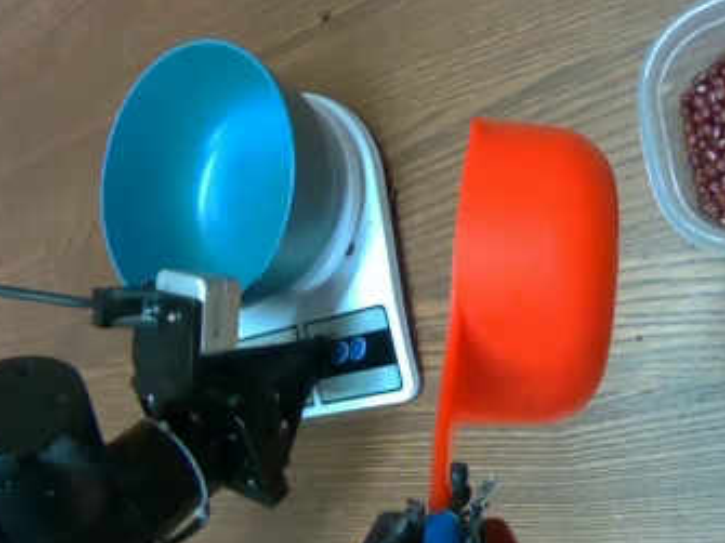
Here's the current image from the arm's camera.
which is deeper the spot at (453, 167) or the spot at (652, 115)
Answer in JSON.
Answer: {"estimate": "spot at (453, 167)"}
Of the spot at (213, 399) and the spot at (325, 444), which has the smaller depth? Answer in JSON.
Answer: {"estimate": "spot at (213, 399)"}
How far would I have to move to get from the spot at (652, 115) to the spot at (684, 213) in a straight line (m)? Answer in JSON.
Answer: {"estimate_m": 0.047}
